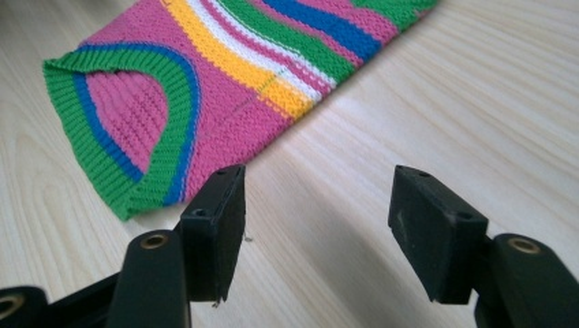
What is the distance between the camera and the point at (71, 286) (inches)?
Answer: Around 5.8 inches.
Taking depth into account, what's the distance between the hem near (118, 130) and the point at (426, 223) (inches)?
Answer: Around 6.7 inches.
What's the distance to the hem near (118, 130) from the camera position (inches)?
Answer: Around 6.8 inches.
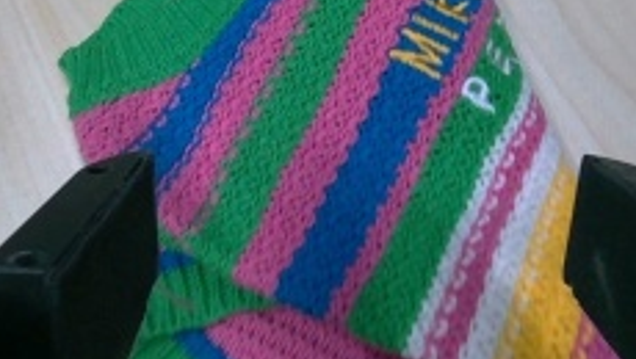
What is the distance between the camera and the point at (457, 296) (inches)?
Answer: Around 5.4 inches.
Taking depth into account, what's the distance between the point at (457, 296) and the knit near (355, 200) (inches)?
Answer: Around 1.4 inches.
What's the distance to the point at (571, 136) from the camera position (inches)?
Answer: Around 7.1 inches.
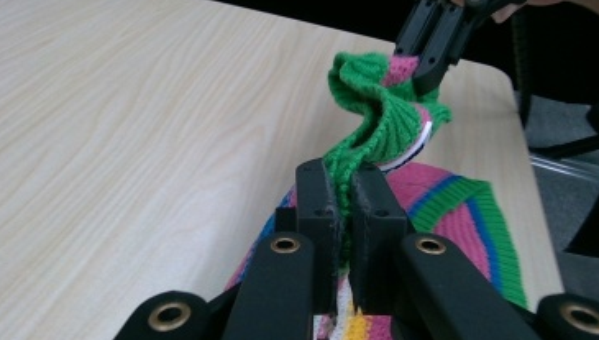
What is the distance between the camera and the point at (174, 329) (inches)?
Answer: Around 2.1 inches.
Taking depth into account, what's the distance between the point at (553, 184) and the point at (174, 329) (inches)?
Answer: Around 57.4 inches.
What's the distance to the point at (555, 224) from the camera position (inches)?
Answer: Around 43.0 inches.
